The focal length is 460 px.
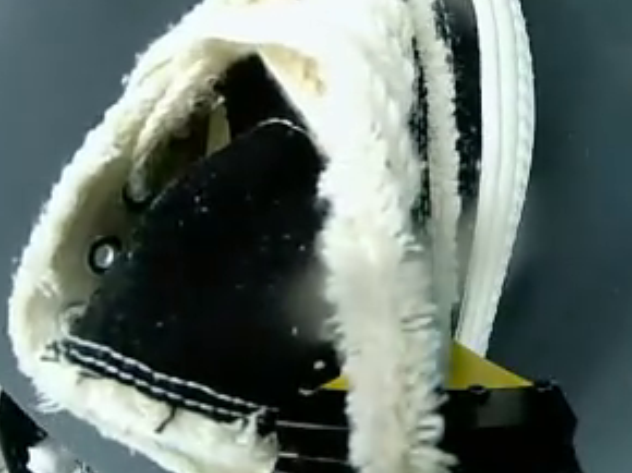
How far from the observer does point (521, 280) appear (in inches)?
8.00

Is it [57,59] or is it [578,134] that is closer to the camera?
[578,134]

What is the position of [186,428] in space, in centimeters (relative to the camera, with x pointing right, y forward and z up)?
(-2.8, 8.6, -3.9)

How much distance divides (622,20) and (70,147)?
0.955 feet

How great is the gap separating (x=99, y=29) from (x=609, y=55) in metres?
0.258

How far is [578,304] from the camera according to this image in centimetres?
20.2

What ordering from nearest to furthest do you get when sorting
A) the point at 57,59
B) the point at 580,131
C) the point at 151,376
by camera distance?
the point at 151,376, the point at 580,131, the point at 57,59

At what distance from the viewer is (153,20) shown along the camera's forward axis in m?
0.200

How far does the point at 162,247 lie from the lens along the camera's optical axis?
90 millimetres

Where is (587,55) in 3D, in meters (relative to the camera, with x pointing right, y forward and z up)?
(0.122, 0.171, 0.082)

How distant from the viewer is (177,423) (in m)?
0.086

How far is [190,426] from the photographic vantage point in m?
0.086

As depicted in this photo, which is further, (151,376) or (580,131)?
(580,131)

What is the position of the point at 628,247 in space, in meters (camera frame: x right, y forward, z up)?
(0.153, 0.190, -0.009)

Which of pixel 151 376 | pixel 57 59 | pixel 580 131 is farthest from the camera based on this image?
pixel 57 59

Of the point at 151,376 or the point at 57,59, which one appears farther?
the point at 57,59

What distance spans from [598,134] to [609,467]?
21.7 cm

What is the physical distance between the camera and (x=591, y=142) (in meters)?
0.181

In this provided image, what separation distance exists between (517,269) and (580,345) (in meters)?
0.060

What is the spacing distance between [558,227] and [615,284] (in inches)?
1.87

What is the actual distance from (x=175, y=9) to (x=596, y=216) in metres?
0.229

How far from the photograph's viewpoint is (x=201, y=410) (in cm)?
8.6

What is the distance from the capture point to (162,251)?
0.089 m
